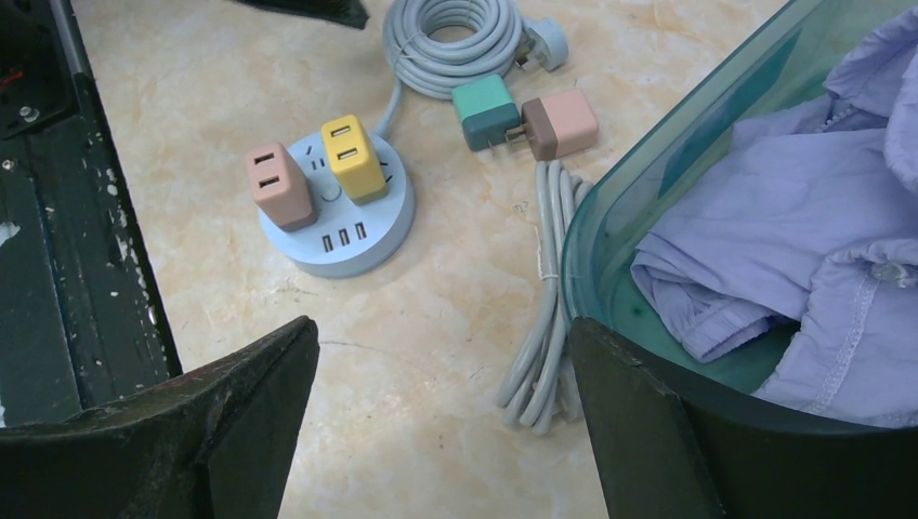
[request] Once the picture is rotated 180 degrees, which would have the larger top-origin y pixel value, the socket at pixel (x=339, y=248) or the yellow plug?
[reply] The yellow plug.
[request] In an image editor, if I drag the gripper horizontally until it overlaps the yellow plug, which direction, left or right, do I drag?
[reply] Left.
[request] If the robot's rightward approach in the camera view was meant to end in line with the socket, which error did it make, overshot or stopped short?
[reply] Overshot.
